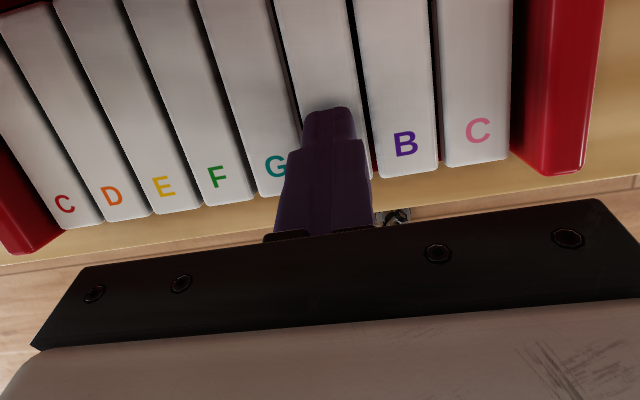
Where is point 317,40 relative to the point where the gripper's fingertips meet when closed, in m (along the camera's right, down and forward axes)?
(-0.006, -0.036, -0.008)

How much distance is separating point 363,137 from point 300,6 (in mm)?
61

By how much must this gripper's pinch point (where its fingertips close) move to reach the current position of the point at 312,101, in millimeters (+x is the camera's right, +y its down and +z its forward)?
(-9, -13, 3)

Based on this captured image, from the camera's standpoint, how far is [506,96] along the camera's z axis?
0.472ft

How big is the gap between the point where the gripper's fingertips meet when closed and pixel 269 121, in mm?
31

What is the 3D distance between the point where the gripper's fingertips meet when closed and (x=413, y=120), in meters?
0.04

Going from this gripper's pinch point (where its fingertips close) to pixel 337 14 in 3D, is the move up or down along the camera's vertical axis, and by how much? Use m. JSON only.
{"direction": "up", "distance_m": 0.044}

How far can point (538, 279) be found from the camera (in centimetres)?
5.1

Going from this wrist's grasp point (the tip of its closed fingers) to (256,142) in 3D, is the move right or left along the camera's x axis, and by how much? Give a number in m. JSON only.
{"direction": "left", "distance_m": 0.036}

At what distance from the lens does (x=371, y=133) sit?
7.07 inches

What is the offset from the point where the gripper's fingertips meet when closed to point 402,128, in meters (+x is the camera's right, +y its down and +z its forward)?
(0.033, -0.001, 0.005)

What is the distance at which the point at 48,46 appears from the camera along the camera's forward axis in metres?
0.15

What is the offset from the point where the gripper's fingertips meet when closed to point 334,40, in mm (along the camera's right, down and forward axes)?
(1, -35, -9)

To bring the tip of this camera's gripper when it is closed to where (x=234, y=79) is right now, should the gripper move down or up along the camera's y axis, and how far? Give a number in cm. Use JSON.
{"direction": "up", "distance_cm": 2.3}

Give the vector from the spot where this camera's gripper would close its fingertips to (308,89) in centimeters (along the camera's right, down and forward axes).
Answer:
(-1.0, -1.8, 0.1)

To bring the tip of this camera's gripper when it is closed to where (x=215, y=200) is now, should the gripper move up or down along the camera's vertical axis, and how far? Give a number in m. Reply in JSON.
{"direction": "down", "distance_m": 0.032}

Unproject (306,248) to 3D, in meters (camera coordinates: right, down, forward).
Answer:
(-0.003, 0.010, 0.067)

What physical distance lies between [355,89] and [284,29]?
0.128 feet

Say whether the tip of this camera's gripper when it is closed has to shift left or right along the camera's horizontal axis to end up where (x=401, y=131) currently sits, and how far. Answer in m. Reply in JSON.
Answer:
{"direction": "right", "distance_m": 0.033}

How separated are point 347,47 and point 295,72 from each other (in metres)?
0.03
